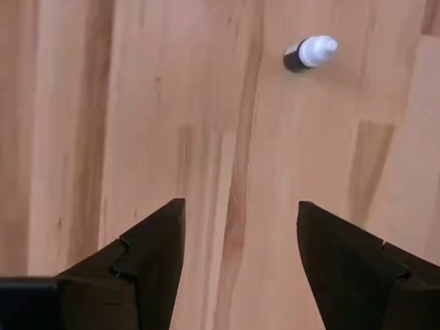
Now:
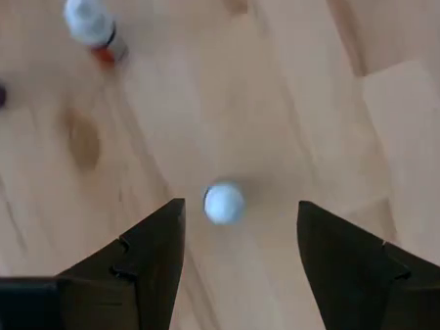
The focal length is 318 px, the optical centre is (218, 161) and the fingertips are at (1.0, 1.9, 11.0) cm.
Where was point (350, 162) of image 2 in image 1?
[386, 87]
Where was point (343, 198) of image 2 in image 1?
[369, 107]
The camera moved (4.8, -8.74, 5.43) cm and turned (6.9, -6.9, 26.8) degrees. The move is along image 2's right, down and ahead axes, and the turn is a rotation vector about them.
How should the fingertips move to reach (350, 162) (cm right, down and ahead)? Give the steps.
Match in image 1: (386, 87)
Lens distortion: small
With the camera's turn undone = (386, 87) rotated by (-6.9, 6.9, -26.8) degrees = (384, 44)
Disparity in y = 44 - 162 = -118 px
Pixels from centre = 44 - 161 = -117 px
Depth = (focal length * move down - pixels from centre * move ahead) / disparity = (318 * (-8.74) - (-117) * 5.43) / (-118) = (-2779.32 - (-635.31)) / (-118) = -2144.01 / (-118) = 18.2 cm
Right of the camera = (x - centre x) * depth / focal length = (350 - 218) * 18.2 / 318 = 7.6 cm
Down from the camera = (y - centre y) * depth / focal length = (162 - 161) * 18.2 / 318 = 0.1 cm
From the fingertips = (right, down, depth) - fingertips = (7.6, 0.1, 18.2) - (1.0, 1.9, 11.0) = (6.6, -1.8, 7.2) cm
Between the fingers? no
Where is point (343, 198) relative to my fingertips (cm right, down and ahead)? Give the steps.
Match in image 1: (369, 107)
Lens distortion: small
With the camera's turn undone = (369, 107) rotated by (-6.9, 6.9, -26.8) degrees = (378, 69)
Disparity in y = 69 - 198 = -129 px
Pixels from centre = 69 - 161 = -92 px
Depth = (focal length * move down - pixels from centre * move ahead) / disparity = (318 * (-8.74) - (-92) * 5.43) / (-129) = (-2779.32 - (-499.56)) / (-129) = -2279.76 / (-129) = 17.7 cm
Right of the camera = (x - centre x) * depth / focal length = (343 - 218) * 17.7 / 318 = 7.0 cm
Down from the camera = (y - centre y) * depth / focal length = (198 - 161) * 17.7 / 318 = 2.1 cm
From the fingertips = (right, down, depth) - fingertips = (7.0, 2.1, 17.7) - (1.0, 1.9, 11.0) = (6.0, 0.2, 6.7) cm
Between the fingers? no
